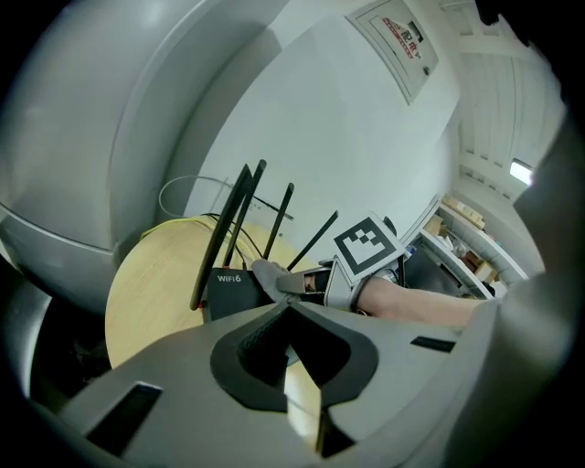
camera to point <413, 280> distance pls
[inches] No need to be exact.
Around 43 in.
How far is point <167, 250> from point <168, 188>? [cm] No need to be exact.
Roughly 33 cm.
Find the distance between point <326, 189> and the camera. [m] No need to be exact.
Looks like 0.56 m.
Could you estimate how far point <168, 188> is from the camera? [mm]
It's about 388 mm away.
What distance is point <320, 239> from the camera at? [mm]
Maybe 712 mm.
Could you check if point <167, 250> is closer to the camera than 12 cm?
No
